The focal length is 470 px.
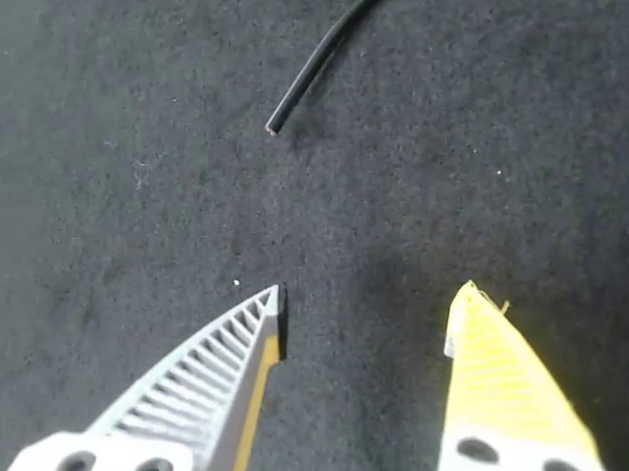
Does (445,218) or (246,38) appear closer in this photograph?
(445,218)

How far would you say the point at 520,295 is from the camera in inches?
5.16

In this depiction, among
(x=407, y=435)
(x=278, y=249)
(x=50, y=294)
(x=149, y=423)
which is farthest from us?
(x=50, y=294)

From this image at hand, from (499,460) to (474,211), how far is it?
0.080 m

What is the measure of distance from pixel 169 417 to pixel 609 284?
0.361 ft

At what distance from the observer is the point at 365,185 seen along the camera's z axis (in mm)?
153

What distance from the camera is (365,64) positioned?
0.520 ft

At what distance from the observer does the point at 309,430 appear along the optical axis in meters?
0.149

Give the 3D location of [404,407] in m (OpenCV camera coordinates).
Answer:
(0.026, 0.050, 0.139)

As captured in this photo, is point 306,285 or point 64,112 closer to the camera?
point 306,285

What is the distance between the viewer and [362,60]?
159 millimetres

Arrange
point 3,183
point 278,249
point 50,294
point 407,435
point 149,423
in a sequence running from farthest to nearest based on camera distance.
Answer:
point 3,183
point 50,294
point 278,249
point 407,435
point 149,423

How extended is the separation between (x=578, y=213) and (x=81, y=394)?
18.7 cm

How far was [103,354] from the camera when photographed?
18.8 centimetres

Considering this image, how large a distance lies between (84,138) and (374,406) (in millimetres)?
166

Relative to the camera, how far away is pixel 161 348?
6.97 inches

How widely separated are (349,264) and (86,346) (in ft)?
0.381

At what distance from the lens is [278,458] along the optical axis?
0.153m

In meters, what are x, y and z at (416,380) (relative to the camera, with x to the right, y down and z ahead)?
(0.029, 0.042, 0.139)

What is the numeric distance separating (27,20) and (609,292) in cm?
27.8

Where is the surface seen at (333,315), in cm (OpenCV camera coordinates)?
(0.6, 2.6, 15.2)

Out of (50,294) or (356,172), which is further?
(50,294)

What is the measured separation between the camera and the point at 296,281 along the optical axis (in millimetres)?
158
